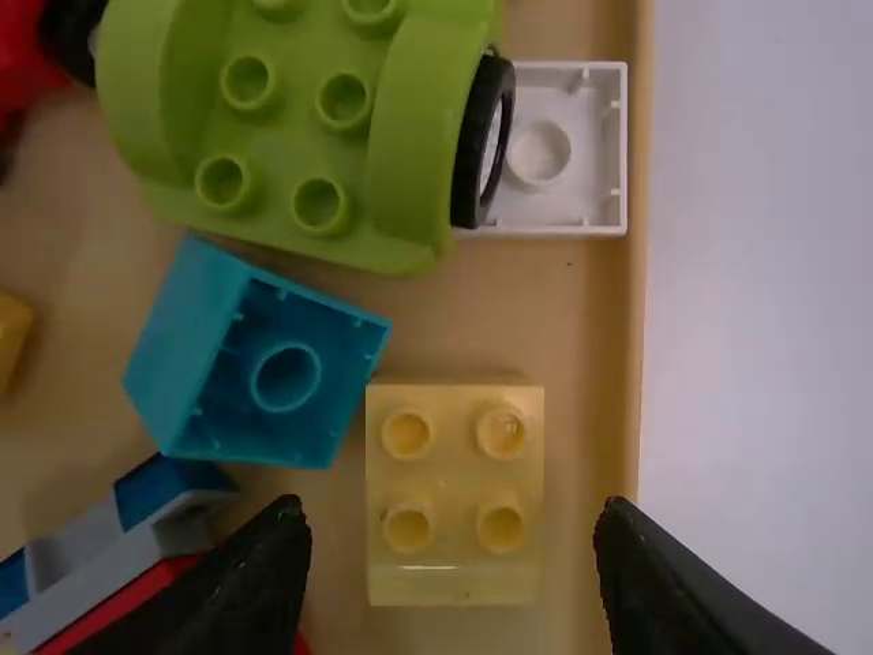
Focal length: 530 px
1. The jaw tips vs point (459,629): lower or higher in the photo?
higher
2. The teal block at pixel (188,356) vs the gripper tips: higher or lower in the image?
higher
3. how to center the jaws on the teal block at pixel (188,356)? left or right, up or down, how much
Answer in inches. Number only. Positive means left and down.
(+1.7, -1.2)
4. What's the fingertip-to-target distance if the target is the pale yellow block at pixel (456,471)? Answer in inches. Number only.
0.4
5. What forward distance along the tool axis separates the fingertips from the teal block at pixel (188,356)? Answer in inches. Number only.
0.2
